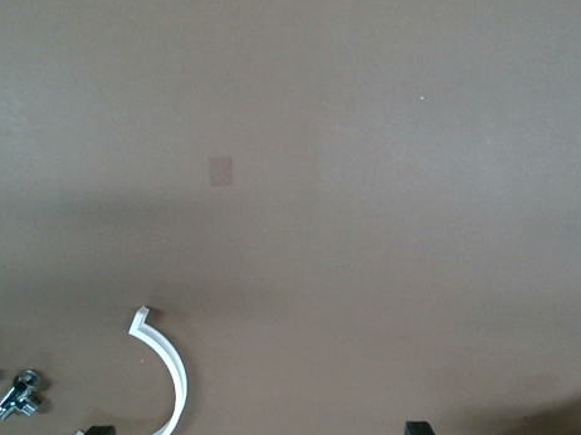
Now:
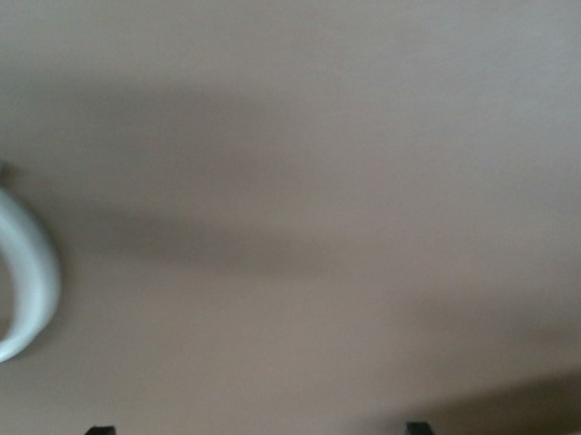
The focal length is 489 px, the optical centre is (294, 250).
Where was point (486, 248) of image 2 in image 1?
[482, 325]
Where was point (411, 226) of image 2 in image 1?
[429, 317]
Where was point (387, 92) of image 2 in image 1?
[401, 234]
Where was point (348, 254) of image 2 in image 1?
[390, 341]
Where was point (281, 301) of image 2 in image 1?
[346, 380]
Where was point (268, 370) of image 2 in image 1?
[342, 434]
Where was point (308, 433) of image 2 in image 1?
out of view
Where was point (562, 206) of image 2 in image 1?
[527, 291]
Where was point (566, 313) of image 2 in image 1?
[548, 364]
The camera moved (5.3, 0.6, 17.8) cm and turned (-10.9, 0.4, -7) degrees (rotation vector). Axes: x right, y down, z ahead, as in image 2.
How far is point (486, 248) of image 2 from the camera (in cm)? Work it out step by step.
Match in image 1: (482, 325)
Lens distortion: small
Corrected for the turn = (482, 325) rotated by (10.9, -0.4, 7) degrees = (471, 253)
Disparity in x = 471 - 486 = -15 px
Pixels from centre = 471 - 294 = 177 px
Depth = (focal length × move right - pixels from centre × move ahead) / disparity = (489 × 5.3 - 177 × 17.8) / (-15) = (2591.7 - 3150.6) / (-15) = -558.9 / (-15) = 37.3 cm
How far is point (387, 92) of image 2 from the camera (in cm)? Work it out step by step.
Match in image 1: (401, 234)
Lens distortion: small
Corrected for the turn = (401, 234) rotated by (10.9, -0.4, 7) degrees = (407, 153)
Disparity in y = 153 - 92 = 61 px
Pixels from centre = 153 - 250 = -97 px
Depth = (focal length × move down - pixels from centre × move ahead) / disparity = (489 × 0.6 - (-97) × 17.8) / 61 = (293.4 - (-1726.6)) / 61 = 2020 / 61 = 33.1 cm
